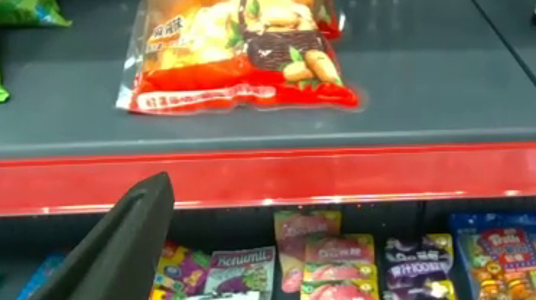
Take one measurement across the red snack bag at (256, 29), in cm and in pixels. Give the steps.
Real size ≈ 18.6 cm
Opposite edges: (135, 29), (338, 29)
Size in pixels = 338 - 135 = 203 px
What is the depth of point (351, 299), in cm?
68.5
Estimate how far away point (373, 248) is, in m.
0.773
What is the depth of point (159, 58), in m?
0.361
